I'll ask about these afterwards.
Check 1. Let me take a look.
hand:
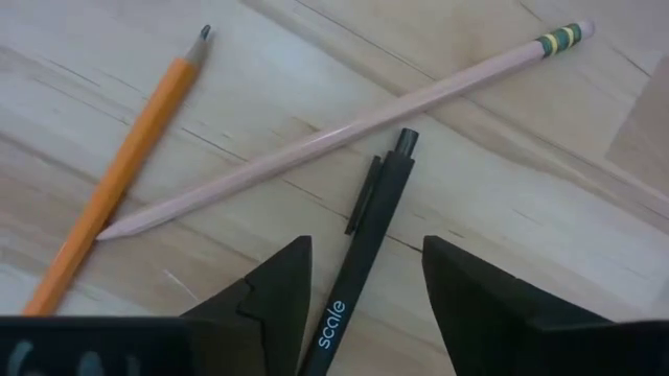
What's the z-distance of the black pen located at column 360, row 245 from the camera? 12 cm
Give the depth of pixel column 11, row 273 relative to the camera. 12 cm
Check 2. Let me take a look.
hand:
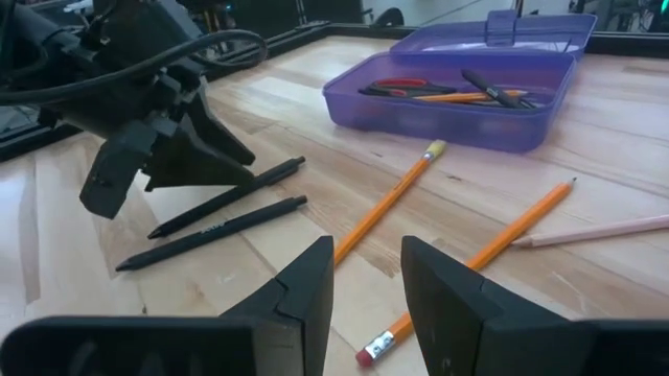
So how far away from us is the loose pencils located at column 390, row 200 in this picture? 24 cm
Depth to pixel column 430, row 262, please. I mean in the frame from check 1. 10 cm
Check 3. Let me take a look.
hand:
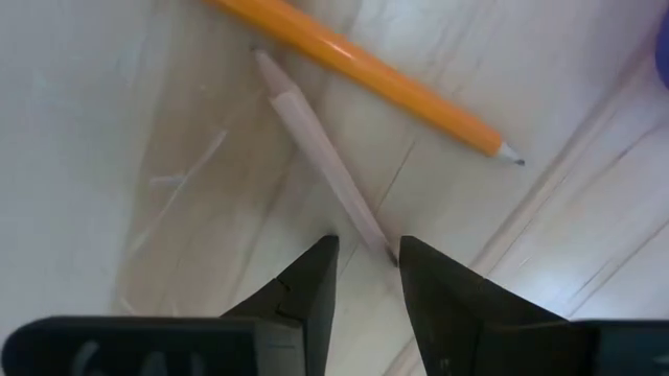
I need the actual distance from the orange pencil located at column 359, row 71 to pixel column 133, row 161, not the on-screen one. 6 cm
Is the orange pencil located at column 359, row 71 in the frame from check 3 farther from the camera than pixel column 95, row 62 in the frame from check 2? No
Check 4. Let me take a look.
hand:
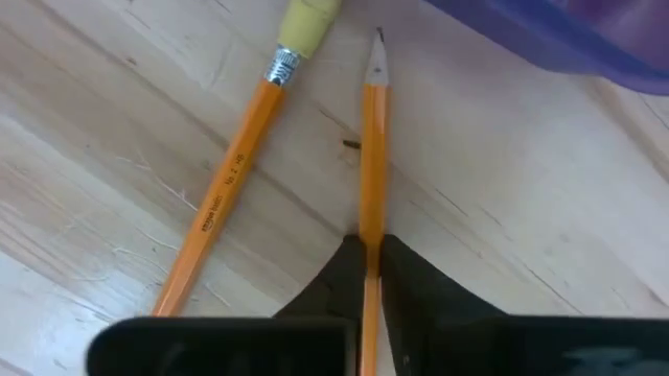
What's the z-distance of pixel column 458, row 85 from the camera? 8 cm
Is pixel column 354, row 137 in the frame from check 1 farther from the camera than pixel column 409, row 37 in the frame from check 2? No
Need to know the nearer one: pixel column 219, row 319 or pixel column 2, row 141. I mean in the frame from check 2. Pixel column 219, row 319
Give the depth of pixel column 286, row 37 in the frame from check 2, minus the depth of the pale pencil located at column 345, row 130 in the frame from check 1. 62 cm
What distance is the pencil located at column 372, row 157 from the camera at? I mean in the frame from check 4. 8 cm
